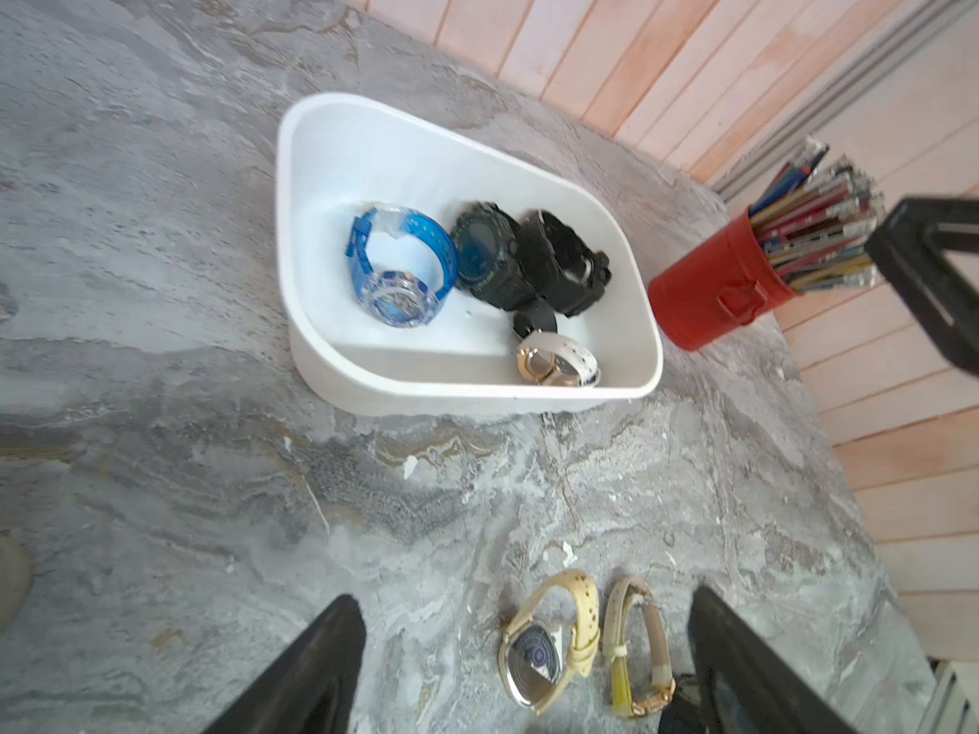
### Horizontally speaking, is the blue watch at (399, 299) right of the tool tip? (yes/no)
No.

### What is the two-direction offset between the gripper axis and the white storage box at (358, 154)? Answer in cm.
left by 9.7, then up by 8.7

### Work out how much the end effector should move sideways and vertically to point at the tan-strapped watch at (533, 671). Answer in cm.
right by 0.4, then down by 14.6

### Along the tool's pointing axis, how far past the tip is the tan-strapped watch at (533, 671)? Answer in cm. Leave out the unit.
6.8

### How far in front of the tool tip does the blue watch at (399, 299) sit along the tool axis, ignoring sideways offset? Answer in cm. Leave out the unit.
16.0

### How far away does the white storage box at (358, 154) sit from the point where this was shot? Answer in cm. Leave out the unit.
23.8

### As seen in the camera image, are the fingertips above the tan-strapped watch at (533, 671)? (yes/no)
Yes.

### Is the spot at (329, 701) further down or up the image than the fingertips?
Down.

